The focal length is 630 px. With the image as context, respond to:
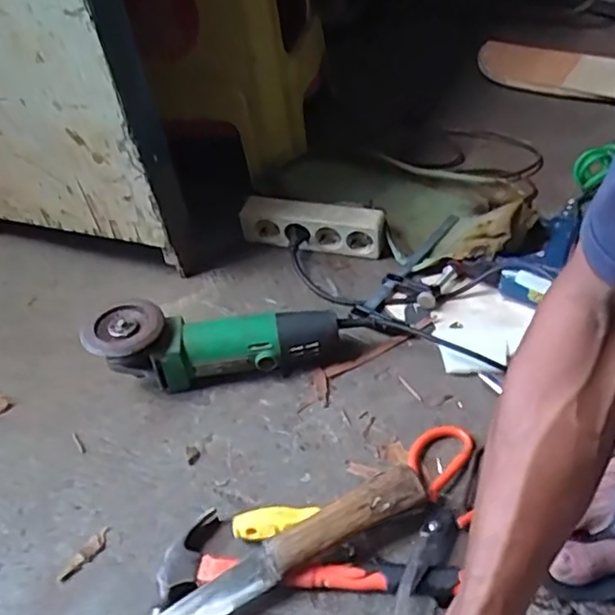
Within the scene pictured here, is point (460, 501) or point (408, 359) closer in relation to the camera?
point (460, 501)

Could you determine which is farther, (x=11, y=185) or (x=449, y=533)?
(x=11, y=185)

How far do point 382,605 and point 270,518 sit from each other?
118mm

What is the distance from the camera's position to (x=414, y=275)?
0.803 metres

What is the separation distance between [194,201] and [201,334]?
0.767 feet

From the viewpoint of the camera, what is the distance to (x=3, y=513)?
0.606 meters

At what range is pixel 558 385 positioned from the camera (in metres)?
0.388

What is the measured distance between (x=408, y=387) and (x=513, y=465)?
11.01 inches

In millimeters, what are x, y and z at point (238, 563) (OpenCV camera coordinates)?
(-58, 215, 529)

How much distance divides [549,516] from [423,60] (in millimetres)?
1078

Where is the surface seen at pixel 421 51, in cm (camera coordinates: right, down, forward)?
(23.1, -51.6, 126.2)

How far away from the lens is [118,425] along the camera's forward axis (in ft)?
2.201

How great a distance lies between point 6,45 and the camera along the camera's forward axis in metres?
0.652

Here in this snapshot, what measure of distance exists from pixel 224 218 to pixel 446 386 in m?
0.380

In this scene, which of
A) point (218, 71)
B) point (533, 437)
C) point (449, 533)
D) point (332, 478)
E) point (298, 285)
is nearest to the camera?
point (533, 437)

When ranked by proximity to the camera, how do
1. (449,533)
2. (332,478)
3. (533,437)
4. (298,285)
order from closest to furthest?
1. (533,437)
2. (449,533)
3. (332,478)
4. (298,285)

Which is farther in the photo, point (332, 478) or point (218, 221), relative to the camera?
point (218, 221)

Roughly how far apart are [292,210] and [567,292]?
50.7 cm

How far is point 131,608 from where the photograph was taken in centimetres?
53.4

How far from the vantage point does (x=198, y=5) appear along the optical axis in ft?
2.731

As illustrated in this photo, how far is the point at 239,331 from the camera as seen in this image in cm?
68.1

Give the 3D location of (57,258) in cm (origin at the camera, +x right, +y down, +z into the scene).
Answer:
(-34.4, -6.7, 87.8)

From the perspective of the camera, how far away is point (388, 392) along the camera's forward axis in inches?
26.87
